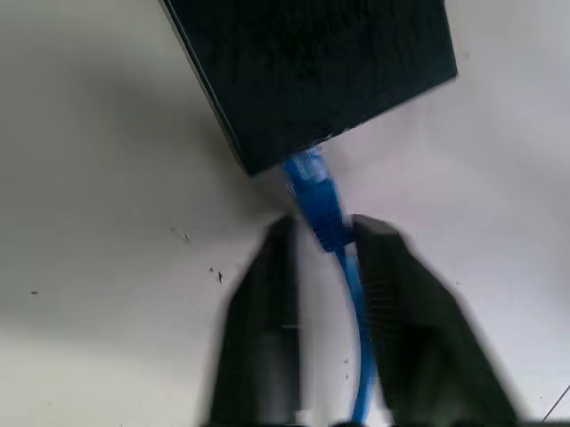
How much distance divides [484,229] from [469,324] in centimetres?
6.7

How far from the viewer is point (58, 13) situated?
74 millimetres

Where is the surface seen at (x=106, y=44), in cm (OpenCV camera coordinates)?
(-3.8, -3.7, 7.7)

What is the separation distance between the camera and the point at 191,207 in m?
0.096

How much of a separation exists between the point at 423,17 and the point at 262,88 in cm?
3.6

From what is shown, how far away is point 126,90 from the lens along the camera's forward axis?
0.264 ft

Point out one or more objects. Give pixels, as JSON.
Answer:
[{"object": "blue Ethernet cable", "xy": [313, 197]}]

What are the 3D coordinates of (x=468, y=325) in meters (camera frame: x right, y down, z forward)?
(0.036, 0.021, 0.066)

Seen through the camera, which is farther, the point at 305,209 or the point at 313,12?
the point at 305,209

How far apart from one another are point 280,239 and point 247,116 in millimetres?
31

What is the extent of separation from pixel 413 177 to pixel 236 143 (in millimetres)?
63

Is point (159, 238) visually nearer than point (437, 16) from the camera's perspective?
No

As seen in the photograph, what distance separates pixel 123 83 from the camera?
8.0 cm

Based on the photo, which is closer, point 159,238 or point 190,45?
point 190,45

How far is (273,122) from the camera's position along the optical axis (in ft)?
0.228

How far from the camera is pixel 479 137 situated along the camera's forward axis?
0.108 metres

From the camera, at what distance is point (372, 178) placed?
0.344ft

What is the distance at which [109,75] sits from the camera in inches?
3.10
